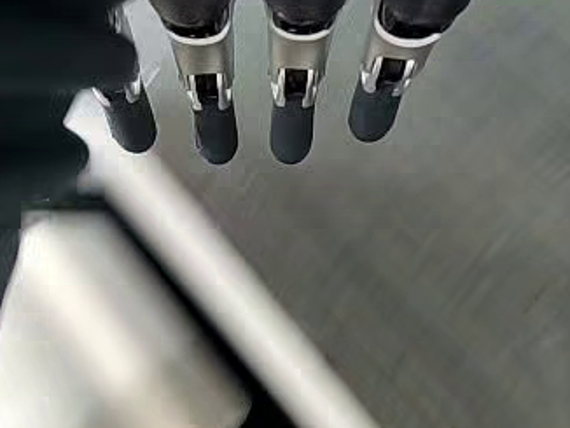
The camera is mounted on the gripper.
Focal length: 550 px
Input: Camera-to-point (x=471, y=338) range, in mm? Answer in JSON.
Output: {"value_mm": 664}
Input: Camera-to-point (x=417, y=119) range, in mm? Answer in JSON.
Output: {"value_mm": 675}
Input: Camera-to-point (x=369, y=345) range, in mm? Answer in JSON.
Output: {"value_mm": 715}
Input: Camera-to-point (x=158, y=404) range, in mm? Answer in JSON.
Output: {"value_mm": 460}
